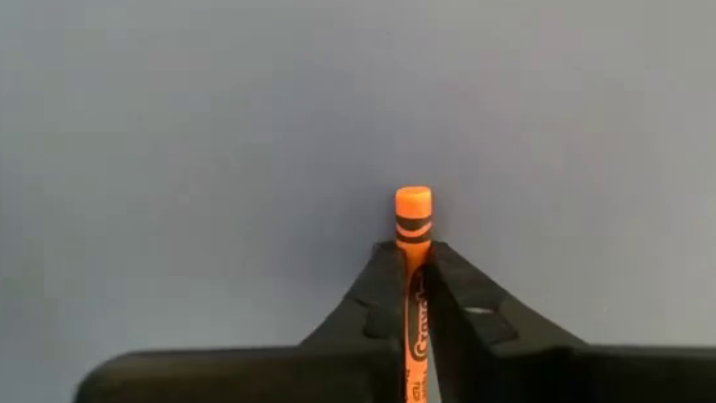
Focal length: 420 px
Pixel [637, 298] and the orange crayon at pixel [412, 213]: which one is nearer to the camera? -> the orange crayon at pixel [412, 213]
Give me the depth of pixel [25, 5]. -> 8.1 cm
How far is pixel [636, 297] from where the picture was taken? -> 11.6 cm
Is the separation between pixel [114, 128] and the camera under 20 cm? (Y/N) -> Y
